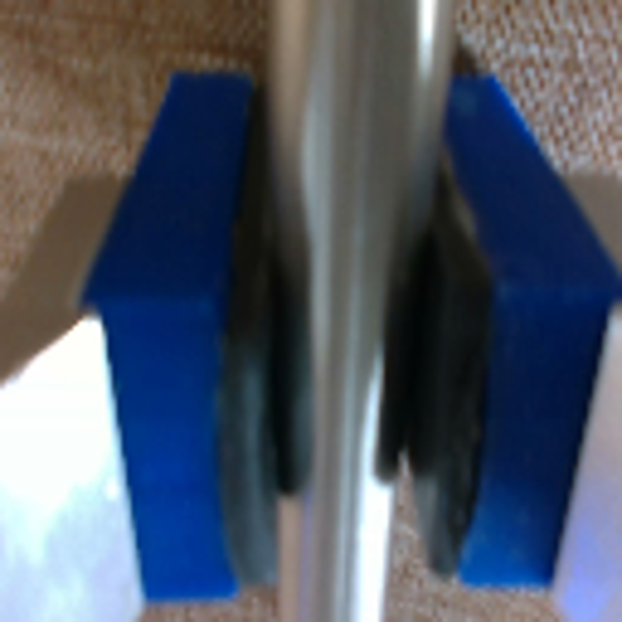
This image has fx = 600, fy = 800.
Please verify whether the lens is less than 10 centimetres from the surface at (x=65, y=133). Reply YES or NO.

NO.

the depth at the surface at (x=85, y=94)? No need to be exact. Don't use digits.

Twenty-two centimetres.

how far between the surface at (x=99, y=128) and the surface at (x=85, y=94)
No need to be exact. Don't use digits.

One centimetre.

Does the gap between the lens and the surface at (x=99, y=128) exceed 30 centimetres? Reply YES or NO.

NO.

